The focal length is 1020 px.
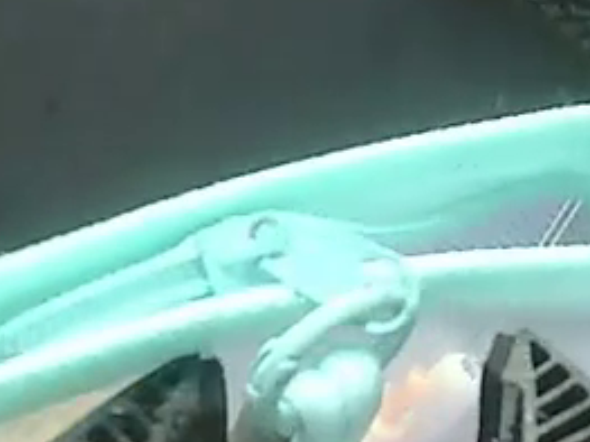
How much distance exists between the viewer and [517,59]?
1.677ft

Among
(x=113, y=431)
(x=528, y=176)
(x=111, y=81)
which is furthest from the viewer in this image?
(x=111, y=81)

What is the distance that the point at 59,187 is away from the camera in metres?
0.39

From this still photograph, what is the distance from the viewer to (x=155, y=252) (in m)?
0.14

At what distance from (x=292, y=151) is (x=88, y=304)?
307 mm

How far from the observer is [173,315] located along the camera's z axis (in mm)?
133

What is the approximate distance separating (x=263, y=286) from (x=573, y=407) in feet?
0.14

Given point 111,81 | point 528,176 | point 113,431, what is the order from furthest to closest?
point 111,81
point 528,176
point 113,431

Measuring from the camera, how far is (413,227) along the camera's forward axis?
0.526ft

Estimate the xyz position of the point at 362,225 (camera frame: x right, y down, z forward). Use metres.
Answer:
(0.010, 0.001, 0.154)

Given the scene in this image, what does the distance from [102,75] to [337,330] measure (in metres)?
0.32

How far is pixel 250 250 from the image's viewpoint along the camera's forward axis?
0.14 metres

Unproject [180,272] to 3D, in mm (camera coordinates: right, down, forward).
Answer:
(-15, 7, 136)

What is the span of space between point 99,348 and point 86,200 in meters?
0.27

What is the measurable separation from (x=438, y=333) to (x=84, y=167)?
268mm

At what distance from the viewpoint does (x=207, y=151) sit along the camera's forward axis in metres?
0.42

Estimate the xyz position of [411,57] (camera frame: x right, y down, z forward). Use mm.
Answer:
(56, -79, 493)

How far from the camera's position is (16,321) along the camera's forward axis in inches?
5.12

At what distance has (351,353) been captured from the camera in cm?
13.9

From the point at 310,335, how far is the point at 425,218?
35 mm

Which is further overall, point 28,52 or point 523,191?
point 28,52

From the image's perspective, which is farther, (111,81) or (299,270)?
(111,81)
